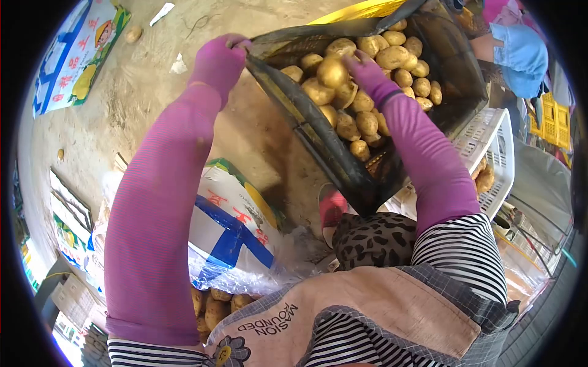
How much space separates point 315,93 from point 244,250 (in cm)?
35.4

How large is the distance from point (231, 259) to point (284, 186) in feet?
1.200

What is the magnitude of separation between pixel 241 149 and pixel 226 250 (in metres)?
0.357

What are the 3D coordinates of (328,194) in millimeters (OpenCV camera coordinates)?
(89, 22, 579)

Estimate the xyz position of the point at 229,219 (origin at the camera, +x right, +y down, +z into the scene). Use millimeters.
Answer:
(-119, 56, 300)

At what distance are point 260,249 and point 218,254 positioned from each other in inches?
4.05

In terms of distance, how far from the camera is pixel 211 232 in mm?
252

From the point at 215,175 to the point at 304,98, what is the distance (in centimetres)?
24.7

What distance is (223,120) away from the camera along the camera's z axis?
49.8 cm

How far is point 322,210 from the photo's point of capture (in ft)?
1.940

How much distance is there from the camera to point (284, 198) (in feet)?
1.968

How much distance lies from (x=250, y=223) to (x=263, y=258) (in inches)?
2.79

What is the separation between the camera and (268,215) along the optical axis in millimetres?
468

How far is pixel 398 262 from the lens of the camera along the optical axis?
23.0 cm

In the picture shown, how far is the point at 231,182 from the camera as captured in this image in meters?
0.402

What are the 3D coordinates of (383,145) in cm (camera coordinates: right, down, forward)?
(24.1, -12.0, 49.7)

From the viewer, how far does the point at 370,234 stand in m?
0.298

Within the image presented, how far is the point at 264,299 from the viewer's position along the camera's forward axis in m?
0.236
